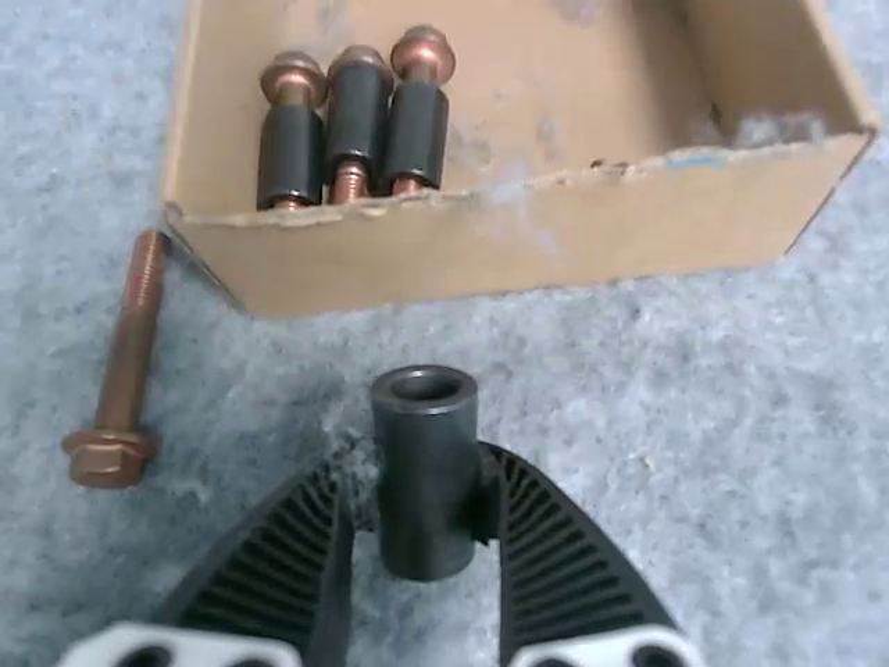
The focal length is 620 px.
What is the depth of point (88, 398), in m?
0.174
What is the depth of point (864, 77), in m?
0.211
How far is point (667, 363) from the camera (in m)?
0.167
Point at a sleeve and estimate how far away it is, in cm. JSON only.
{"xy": [424, 418], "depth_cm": 10.1}
